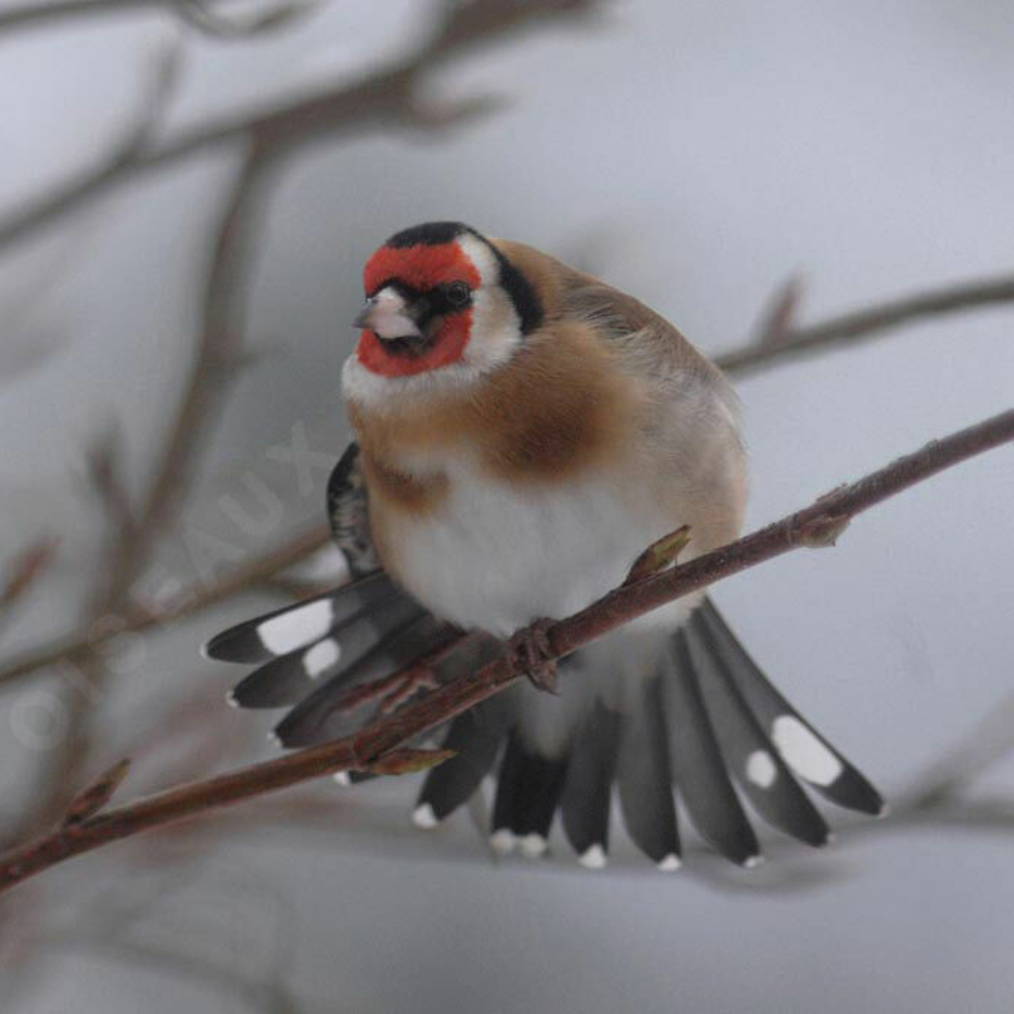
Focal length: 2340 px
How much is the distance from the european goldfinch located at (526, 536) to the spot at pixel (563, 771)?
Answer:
1.8 inches
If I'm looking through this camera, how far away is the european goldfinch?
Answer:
14.8 inches
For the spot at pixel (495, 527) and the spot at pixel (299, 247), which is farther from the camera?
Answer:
the spot at pixel (299, 247)
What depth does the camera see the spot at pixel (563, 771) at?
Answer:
15.6 inches
